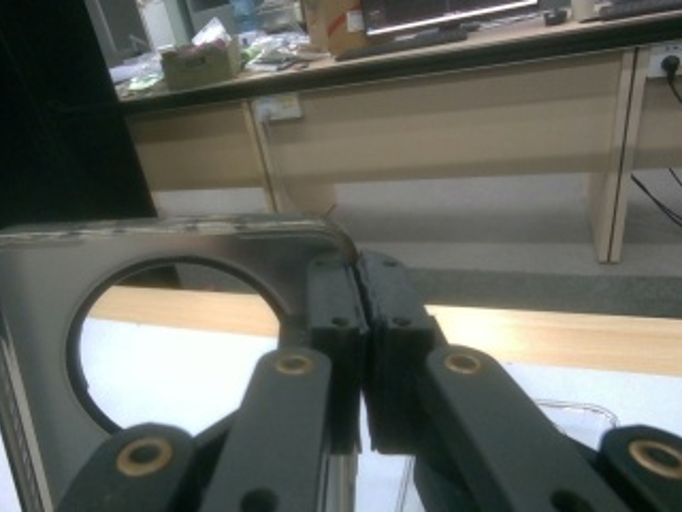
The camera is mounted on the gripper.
Point (619, 129) vs point (86, 252): how much deeper into the scene is the first? Roughly is fine.
About 1.3 meters.
What is the distance between the camera and point (423, 165)? Roughly is fine.
About 1.6 meters.
Find the depth of point (576, 250). Roughly is fine.
About 1.7 meters.
closer to camera: point (109, 267) or point (427, 101)?
Point (109, 267).
How far is point (423, 165) away from point (576, 250)? Roughly is fine.
About 0.6 meters.
Along the viewing direction, how far away is point (589, 297)? Roughly is fine.
About 1.5 meters.
